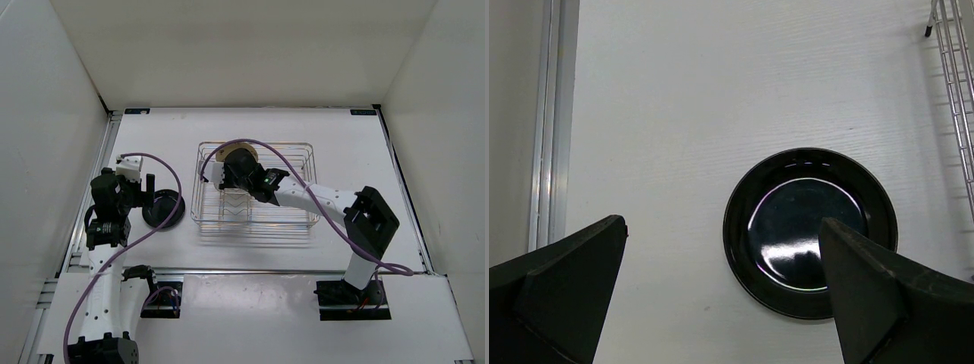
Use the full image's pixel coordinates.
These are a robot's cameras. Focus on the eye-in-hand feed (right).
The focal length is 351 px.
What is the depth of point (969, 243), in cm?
29.6
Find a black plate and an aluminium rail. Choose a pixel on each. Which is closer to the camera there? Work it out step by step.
Black plate: at (810, 232), depth ≈ 31.9 cm
Aluminium rail: at (552, 104), depth ≈ 44.8 cm
Comparison: 31.9 < 44.8
Closer: black plate
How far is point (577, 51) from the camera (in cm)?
42.4
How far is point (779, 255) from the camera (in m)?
0.32
